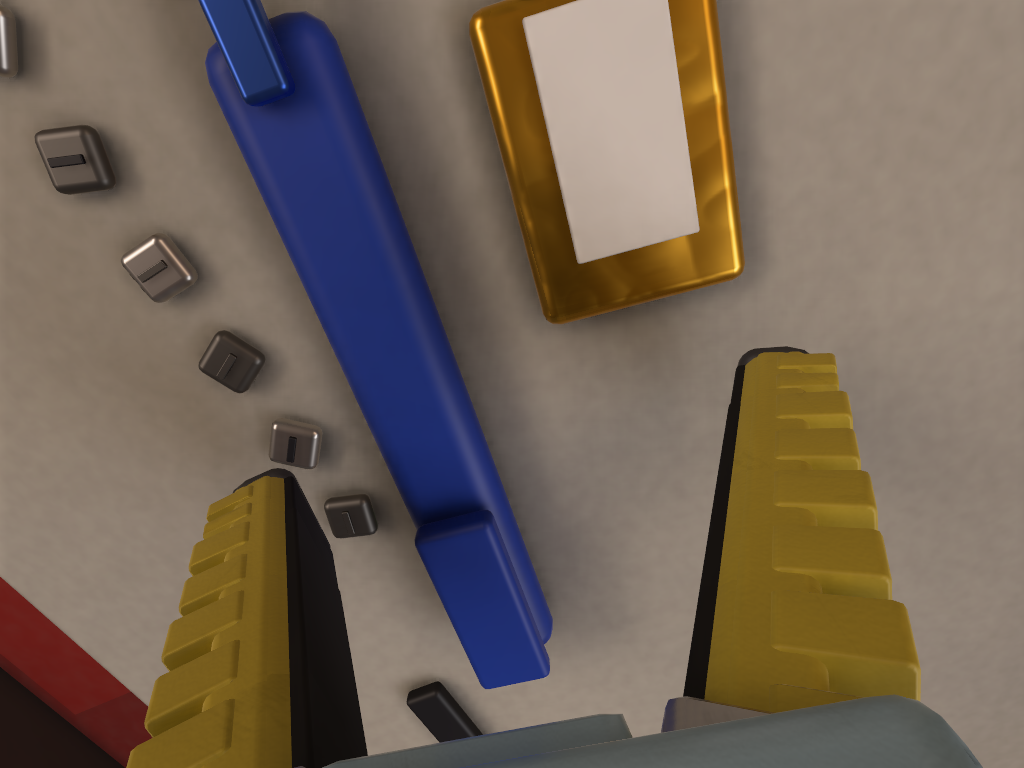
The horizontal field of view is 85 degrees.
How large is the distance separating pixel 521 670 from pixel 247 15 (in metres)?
0.172

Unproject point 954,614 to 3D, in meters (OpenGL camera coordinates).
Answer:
(0.146, -0.076, -0.186)

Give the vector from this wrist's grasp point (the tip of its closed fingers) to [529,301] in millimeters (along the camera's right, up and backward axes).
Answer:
(3, 40, -5)

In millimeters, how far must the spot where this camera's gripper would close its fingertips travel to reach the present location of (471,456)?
14

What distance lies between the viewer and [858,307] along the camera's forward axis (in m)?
0.144

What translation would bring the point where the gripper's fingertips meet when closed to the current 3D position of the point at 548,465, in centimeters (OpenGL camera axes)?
(0.9, -0.5, -2.5)

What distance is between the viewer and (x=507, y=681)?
0.550ft

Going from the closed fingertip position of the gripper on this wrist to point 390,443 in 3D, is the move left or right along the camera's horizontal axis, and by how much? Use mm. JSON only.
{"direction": "left", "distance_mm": 33}

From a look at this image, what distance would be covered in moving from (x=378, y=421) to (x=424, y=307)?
0.032 m

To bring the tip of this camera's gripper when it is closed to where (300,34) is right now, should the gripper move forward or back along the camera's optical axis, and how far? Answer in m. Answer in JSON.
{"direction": "back", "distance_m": 0.031}

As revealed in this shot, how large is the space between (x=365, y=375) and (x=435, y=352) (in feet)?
0.059

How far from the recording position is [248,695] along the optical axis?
7.5 cm

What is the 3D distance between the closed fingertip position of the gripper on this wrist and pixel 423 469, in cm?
2.6

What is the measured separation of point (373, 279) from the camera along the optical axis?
12.7cm

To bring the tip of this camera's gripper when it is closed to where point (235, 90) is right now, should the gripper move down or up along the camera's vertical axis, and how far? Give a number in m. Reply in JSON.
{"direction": "up", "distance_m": 0.077}

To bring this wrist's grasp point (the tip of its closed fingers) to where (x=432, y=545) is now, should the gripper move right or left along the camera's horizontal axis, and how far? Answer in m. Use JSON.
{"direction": "left", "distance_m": 0.022}

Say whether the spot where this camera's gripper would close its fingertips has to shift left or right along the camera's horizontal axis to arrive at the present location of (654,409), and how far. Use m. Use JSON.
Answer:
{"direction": "right", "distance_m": 0.038}

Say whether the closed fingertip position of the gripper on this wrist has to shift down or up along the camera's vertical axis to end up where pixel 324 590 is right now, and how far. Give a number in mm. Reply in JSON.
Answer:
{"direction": "down", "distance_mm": 23}

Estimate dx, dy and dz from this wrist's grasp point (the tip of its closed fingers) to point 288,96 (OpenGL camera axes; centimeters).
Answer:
(-4.6, 7.6, 2.7)

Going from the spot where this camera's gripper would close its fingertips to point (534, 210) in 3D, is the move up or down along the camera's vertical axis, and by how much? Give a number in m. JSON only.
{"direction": "up", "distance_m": 0.058}
